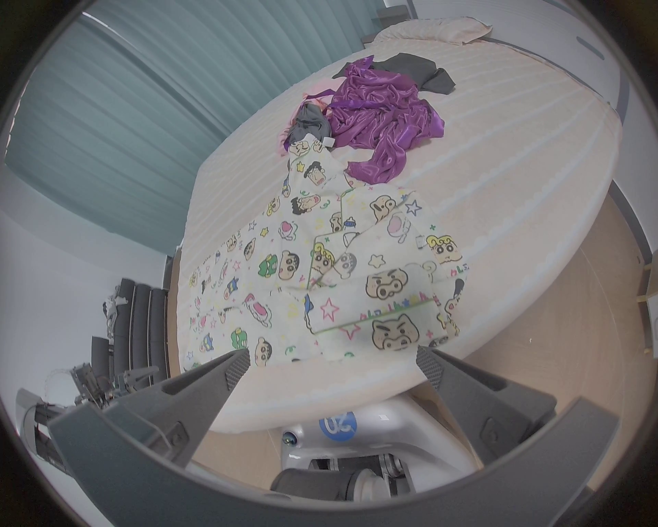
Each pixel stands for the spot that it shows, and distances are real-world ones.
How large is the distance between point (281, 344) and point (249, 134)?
95.8cm

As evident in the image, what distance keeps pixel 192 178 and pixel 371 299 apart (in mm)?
1909

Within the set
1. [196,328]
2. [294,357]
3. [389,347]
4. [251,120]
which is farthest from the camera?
[251,120]

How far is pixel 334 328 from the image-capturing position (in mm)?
208

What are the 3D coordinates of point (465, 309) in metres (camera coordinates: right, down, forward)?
(0.164, 0.055, 0.176)

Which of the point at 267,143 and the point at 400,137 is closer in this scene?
the point at 400,137

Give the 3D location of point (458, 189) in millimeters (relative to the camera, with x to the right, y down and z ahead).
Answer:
(197, -112, 221)

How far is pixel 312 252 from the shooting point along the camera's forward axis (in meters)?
0.272

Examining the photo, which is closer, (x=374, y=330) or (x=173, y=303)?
(x=374, y=330)

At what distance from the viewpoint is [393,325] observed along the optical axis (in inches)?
7.20

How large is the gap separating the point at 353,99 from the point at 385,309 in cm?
42.2

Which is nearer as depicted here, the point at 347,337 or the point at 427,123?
the point at 347,337

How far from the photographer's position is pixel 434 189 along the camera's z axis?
0.238m

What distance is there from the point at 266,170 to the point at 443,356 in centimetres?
57.3

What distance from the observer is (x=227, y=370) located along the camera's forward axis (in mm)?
68

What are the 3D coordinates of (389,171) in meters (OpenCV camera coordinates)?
(0.105, -0.156, 0.272)

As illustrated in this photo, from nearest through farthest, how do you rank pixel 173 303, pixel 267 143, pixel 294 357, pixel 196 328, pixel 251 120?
1. pixel 294 357
2. pixel 196 328
3. pixel 267 143
4. pixel 251 120
5. pixel 173 303

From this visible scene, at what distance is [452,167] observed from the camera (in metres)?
0.234

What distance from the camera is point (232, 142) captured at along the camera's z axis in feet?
2.711

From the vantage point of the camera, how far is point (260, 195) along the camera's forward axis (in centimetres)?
44.2

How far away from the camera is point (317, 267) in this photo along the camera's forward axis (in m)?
0.262

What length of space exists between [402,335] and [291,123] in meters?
0.543

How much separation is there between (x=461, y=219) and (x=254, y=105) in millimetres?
1651
